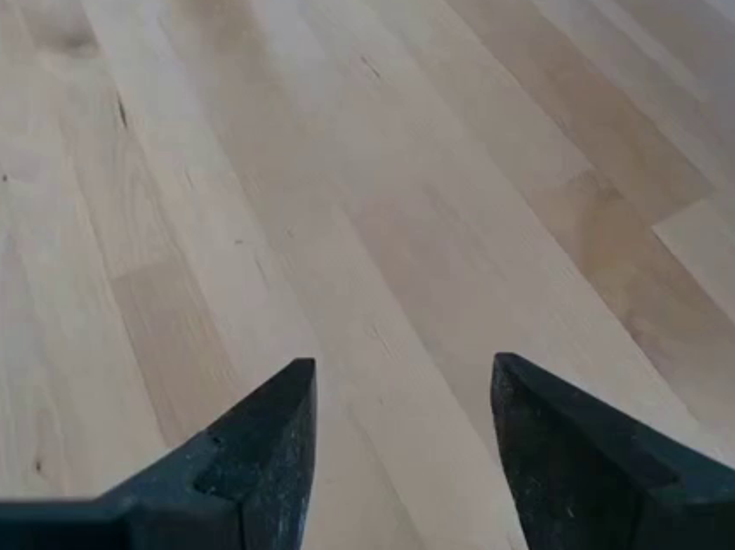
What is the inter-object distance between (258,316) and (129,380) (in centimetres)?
7.7

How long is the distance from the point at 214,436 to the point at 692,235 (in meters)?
0.313

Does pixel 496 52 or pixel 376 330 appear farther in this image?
pixel 496 52

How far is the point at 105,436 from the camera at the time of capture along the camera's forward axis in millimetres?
289

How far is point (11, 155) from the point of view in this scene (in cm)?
38.1

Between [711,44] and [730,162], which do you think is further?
[711,44]

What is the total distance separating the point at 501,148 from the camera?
0.347 m

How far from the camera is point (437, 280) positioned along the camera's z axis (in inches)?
12.29

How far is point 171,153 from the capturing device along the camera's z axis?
0.368m

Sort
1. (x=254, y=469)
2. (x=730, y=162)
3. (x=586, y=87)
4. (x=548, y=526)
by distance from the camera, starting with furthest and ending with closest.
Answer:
(x=586, y=87) > (x=730, y=162) > (x=548, y=526) > (x=254, y=469)

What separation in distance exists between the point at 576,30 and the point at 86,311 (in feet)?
1.186

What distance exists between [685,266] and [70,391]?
33.8cm

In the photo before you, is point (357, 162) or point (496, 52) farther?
point (496, 52)

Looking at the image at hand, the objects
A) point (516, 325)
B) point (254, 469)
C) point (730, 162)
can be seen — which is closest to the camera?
point (254, 469)

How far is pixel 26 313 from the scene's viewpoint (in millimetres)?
325

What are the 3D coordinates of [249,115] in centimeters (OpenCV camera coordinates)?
(-7.9, -10.6, 37.7)

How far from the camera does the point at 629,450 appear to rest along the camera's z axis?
69mm

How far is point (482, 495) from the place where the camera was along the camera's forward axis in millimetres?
262

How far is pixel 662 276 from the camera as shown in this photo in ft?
0.991

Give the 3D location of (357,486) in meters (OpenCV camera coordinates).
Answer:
(-0.005, 0.101, 0.268)

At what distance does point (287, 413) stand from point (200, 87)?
36.4cm

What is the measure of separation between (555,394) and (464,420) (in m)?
0.199

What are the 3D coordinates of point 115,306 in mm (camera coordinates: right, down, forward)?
(-146, 18, 322)
